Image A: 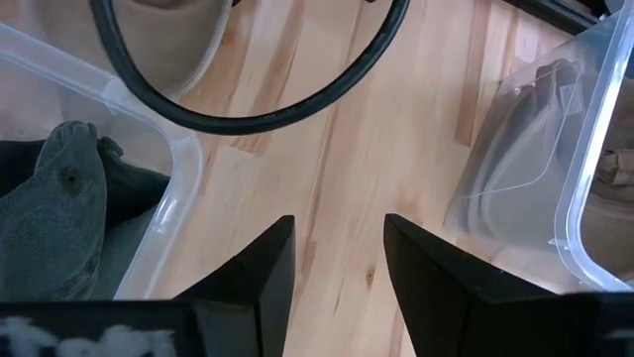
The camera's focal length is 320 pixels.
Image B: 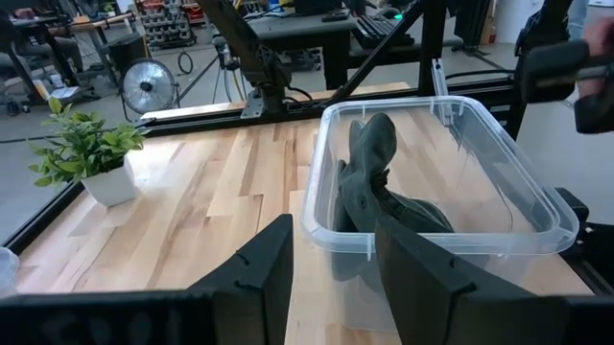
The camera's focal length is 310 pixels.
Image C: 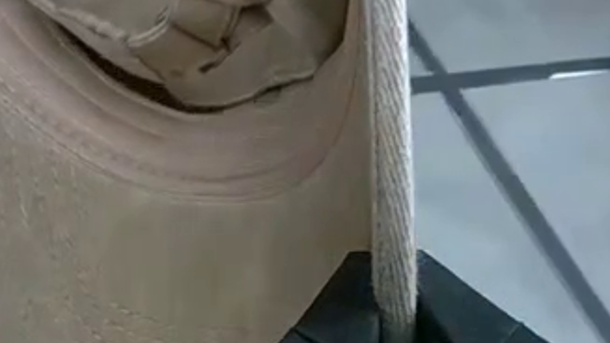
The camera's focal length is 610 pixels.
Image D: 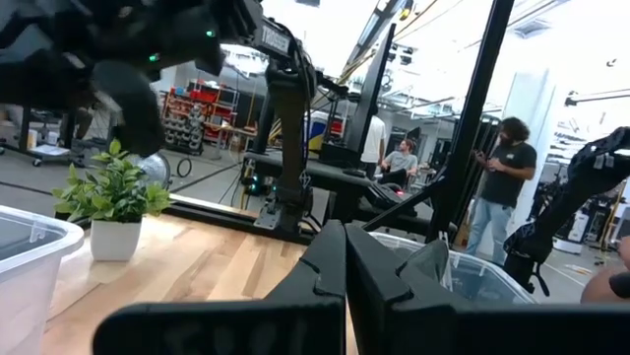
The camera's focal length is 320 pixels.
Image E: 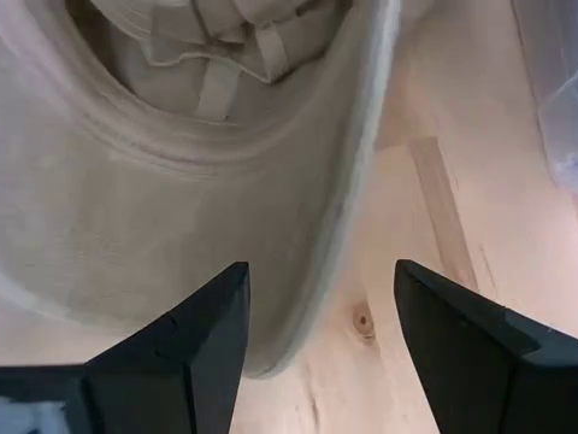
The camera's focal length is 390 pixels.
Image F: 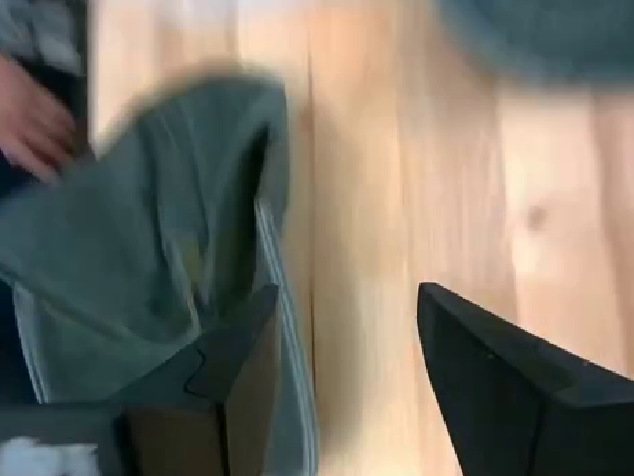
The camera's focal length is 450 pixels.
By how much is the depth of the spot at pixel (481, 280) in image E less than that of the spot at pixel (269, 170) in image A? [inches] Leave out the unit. 5.8
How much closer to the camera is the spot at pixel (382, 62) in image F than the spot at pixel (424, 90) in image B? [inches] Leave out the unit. 18.3
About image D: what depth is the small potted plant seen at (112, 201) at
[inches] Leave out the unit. 18.9
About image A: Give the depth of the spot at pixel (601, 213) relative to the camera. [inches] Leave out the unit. 12.4
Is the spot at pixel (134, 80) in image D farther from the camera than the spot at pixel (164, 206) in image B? no
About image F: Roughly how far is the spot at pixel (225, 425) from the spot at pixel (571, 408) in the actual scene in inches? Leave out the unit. 1.7
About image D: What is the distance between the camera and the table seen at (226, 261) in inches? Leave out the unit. 24.7
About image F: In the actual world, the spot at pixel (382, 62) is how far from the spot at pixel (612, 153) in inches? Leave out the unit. 4.0
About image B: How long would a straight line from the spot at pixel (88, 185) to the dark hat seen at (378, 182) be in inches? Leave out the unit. 19.1
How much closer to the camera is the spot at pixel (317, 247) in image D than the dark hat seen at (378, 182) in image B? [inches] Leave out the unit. 7.4
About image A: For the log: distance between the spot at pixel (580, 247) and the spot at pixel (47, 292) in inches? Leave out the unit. 11.1
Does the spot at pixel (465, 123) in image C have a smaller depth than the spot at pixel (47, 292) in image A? no
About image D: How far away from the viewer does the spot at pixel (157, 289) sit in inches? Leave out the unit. 19.1
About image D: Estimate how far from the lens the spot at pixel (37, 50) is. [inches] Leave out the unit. 7.9
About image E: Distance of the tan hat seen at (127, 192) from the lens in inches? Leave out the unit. 6.6
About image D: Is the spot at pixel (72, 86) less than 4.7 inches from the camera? no
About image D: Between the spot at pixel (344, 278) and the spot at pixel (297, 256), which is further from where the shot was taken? spot at pixel (297, 256)
